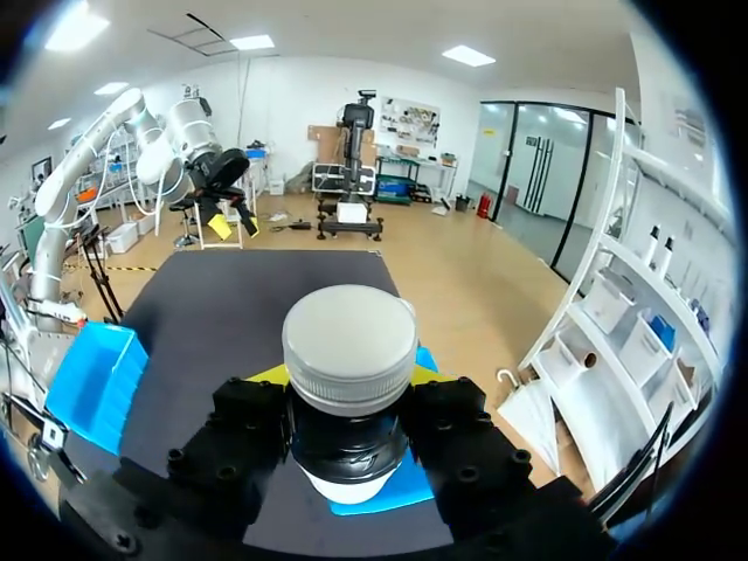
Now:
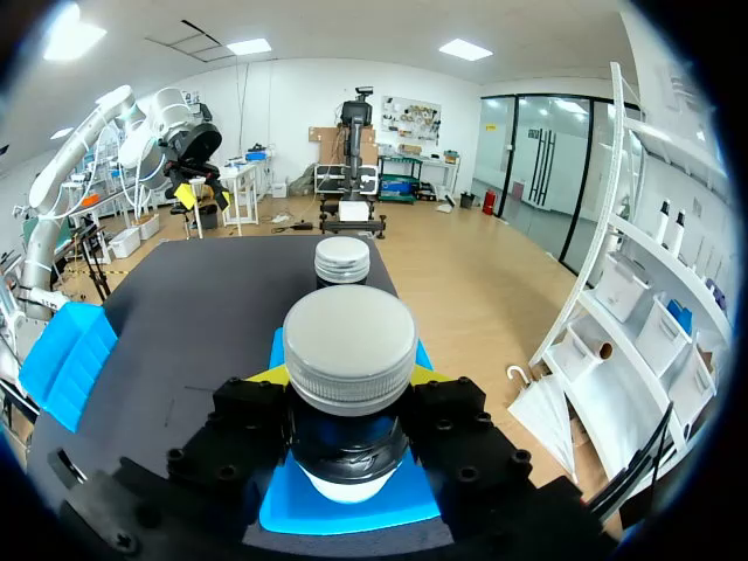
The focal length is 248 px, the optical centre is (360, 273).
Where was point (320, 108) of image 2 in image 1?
[319, 106]
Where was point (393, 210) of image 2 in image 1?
[389, 212]
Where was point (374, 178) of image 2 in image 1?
[372, 178]
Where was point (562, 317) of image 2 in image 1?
[551, 325]
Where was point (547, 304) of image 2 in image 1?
[539, 310]
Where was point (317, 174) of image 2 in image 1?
[315, 173]
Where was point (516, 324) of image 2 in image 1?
[506, 329]
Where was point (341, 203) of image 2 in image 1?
[340, 205]
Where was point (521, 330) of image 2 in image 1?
[512, 335]
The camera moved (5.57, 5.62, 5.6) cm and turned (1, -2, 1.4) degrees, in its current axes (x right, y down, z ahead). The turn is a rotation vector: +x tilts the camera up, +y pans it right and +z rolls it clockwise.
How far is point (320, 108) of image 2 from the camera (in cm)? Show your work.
In image 1: (319, 106)
Lens distortion: too large to triangulate
Estimated depth: about 331.2 cm
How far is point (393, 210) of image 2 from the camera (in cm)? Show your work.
In image 1: (389, 212)
Lens distortion: small
Without the rotation = (389, 212) rotated by (-1, 2, -1.4) degrees = (396, 216)
Shift in y = 216 - 210 = 6 px, too small to triangulate
Estimated depth: about 340.8 cm
